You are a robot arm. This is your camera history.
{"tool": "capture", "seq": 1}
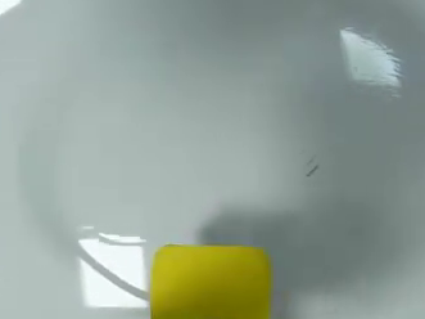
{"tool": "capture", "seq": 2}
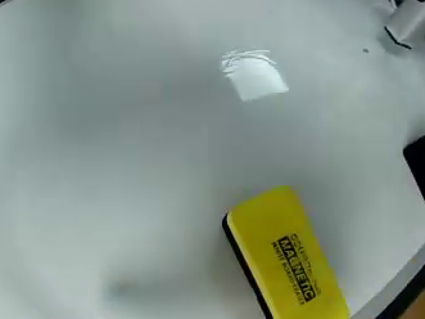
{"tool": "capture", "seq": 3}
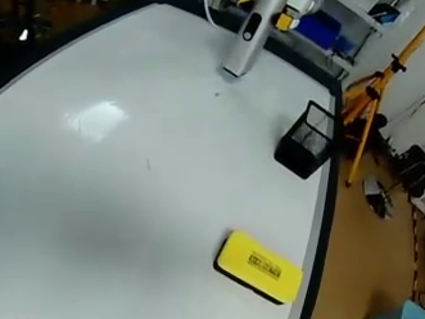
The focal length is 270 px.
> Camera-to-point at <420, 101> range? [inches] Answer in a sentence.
It's roughly 78.3 inches from the lens.
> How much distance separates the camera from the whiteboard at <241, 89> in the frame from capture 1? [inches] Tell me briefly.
Estimated at 6.9 inches.
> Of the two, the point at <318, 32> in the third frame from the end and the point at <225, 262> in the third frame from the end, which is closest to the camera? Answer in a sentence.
The nearer one is the point at <225, 262> in the third frame from the end.
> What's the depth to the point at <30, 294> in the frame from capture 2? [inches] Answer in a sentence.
That's 5.6 inches.
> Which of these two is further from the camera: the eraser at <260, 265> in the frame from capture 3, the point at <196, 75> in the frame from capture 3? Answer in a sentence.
The point at <196, 75> in the frame from capture 3 lies farther out.
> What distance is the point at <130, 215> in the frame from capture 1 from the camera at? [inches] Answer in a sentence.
The camera is 6.4 inches from the point at <130, 215> in the frame from capture 1.
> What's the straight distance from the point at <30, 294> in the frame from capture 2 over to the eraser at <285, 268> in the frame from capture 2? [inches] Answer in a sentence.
It comes to 7.0 inches.
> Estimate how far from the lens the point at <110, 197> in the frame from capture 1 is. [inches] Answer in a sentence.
The camera is 6.5 inches from the point at <110, 197> in the frame from capture 1.
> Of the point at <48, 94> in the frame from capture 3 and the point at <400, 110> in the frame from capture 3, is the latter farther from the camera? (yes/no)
yes
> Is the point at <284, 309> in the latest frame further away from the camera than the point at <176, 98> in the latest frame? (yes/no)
no
